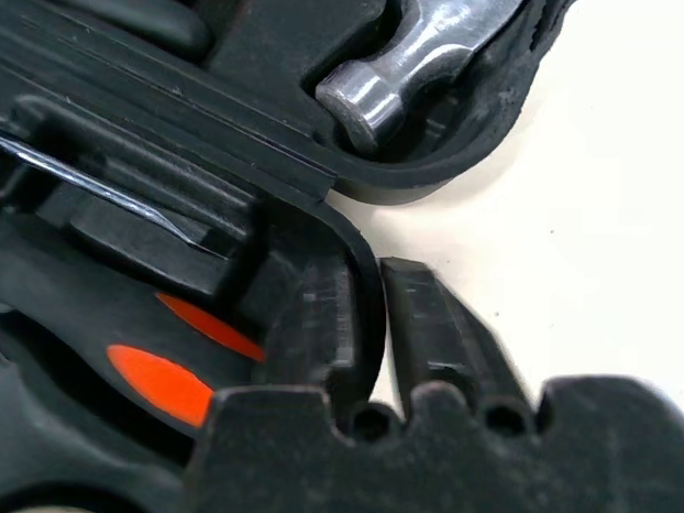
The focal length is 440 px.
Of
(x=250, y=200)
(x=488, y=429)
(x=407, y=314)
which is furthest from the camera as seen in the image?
(x=250, y=200)

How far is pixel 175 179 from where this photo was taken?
108 mm

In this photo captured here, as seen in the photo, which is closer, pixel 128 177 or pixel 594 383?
pixel 594 383

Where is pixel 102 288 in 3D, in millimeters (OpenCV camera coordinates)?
(-56, 8, 100)

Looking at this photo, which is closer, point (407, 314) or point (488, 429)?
point (488, 429)

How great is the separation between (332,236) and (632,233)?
90mm

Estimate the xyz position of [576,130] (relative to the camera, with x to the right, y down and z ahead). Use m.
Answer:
(0.071, -0.038, 0.132)

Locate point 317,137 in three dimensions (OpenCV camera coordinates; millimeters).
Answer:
(-6, -30, 109)

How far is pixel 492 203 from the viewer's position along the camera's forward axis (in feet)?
0.42

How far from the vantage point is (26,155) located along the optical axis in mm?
107

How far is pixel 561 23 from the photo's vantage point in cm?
11.3

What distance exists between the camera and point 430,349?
0.07 metres

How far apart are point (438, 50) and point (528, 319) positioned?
7.6 centimetres

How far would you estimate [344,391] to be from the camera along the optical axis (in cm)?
6.8

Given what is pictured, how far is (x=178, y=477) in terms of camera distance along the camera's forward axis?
93 mm

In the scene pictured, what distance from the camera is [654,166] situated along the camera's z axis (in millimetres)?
131

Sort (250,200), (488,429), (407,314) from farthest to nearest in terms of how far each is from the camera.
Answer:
1. (250,200)
2. (407,314)
3. (488,429)

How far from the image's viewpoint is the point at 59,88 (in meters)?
0.10

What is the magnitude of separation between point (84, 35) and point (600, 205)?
5.81 inches

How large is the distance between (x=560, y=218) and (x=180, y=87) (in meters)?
0.11

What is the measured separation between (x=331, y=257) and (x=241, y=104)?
0.04m

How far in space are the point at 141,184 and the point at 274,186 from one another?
36 millimetres

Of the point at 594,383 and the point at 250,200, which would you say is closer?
the point at 594,383
